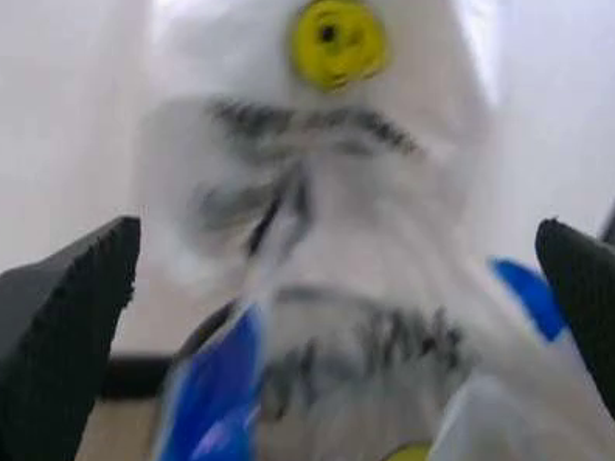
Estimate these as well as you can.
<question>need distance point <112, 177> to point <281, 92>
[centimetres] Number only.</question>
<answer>15.7</answer>
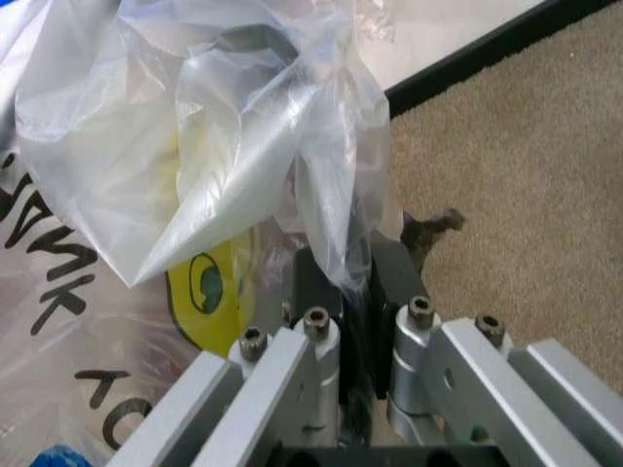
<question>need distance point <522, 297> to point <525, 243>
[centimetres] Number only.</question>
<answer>5.8</answer>
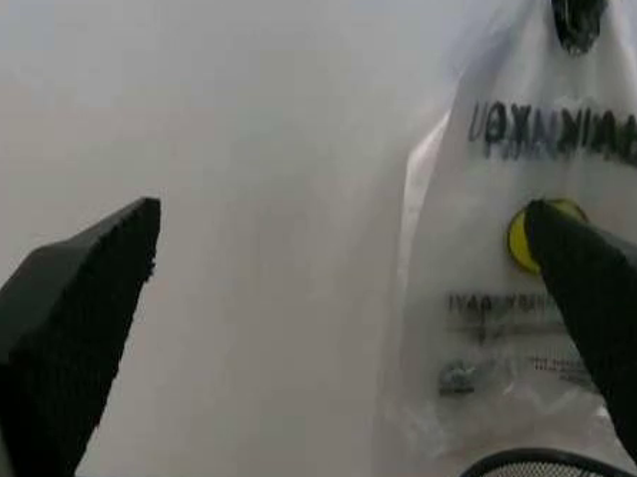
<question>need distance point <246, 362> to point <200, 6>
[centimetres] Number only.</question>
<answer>29.4</answer>
